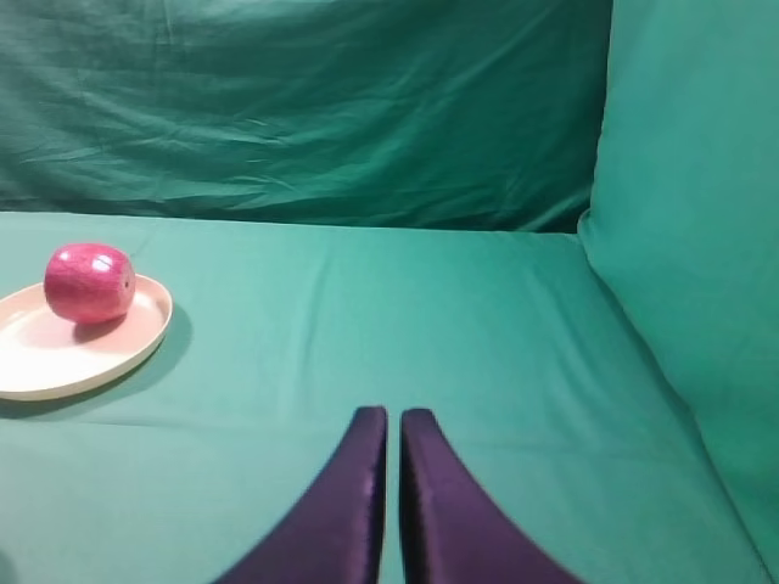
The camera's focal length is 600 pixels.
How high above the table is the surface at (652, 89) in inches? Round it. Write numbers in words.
eight inches
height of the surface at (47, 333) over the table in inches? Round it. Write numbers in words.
zero inches
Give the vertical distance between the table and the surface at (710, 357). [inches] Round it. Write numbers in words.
three inches
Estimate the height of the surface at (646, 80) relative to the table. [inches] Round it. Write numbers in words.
nine inches
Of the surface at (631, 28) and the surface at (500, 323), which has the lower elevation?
the surface at (500, 323)
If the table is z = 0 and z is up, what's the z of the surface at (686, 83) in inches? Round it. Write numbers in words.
nine inches
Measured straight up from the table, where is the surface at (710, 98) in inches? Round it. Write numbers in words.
nine inches
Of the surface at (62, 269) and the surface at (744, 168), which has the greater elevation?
the surface at (744, 168)
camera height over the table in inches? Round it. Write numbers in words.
fourteen inches
